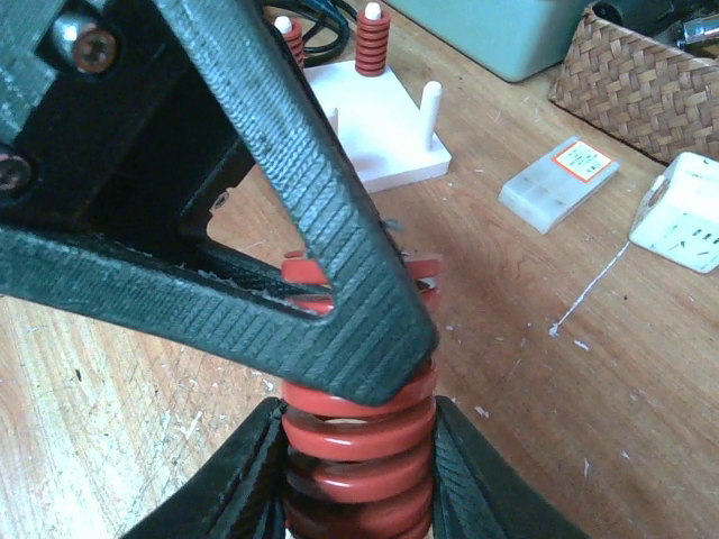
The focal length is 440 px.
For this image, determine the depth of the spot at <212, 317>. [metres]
0.062 metres
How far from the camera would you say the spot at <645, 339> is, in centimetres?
28.8 centimetres
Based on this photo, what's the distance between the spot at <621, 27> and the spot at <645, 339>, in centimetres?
24.6 centimetres
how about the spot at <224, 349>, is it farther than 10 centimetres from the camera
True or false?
False
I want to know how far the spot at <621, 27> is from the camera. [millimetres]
344 millimetres
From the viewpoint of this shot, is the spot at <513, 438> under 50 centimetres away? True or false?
True
